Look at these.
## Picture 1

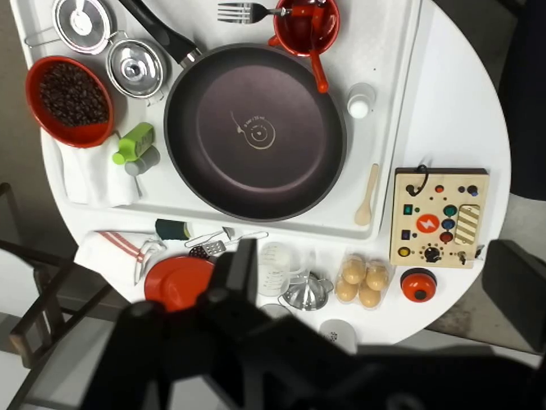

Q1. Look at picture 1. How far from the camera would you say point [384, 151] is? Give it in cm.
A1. About 70.4cm.

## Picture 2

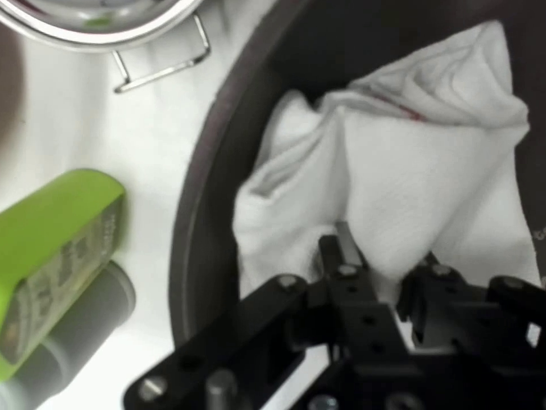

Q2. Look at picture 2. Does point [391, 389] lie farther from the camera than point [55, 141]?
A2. No.

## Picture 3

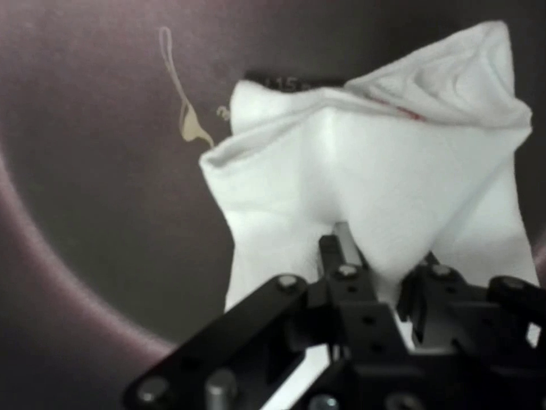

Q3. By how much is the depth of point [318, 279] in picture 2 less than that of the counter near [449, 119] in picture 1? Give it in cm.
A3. 51.4cm.

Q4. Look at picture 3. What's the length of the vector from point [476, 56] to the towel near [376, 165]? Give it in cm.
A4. About 5.2cm.

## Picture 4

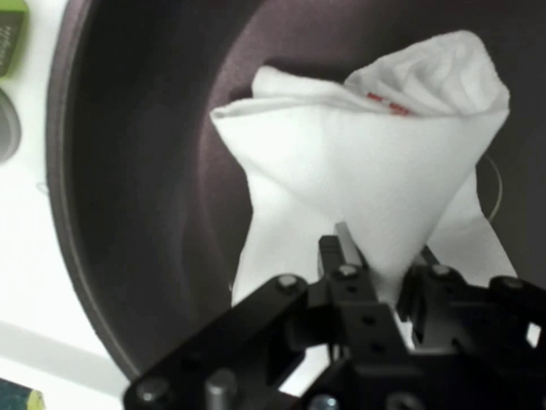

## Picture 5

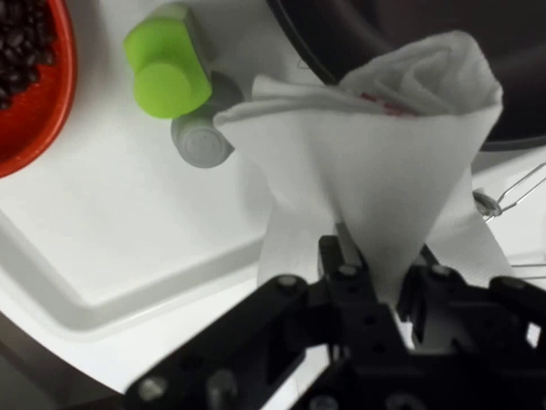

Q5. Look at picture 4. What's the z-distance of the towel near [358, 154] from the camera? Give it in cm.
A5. About 13.8cm.

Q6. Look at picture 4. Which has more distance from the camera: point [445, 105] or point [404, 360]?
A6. Point [445, 105].

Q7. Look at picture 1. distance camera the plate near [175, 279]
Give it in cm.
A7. About 94.7cm.

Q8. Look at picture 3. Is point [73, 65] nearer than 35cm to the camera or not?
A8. Yes.

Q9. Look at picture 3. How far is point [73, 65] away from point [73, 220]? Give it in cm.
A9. About 6.5cm.

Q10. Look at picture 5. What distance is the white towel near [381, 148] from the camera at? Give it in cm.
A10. About 13.5cm.

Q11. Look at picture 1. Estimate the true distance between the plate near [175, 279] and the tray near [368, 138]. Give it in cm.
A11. About 53.0cm.

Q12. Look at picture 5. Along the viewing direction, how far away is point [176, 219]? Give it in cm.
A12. About 32.4cm.

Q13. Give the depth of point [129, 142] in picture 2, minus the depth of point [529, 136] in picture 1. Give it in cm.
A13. -61.5cm.

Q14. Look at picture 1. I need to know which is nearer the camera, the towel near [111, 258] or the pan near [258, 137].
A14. The pan.

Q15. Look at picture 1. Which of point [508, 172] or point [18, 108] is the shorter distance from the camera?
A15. Point [508, 172].

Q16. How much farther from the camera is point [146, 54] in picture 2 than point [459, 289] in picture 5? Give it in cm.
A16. 5.0cm.

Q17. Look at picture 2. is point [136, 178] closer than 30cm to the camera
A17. Yes.

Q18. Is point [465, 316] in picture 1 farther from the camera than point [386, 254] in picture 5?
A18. Yes.

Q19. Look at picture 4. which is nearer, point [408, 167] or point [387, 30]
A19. Point [408, 167].

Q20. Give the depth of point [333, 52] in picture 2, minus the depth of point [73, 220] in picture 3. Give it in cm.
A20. -3.4cm.

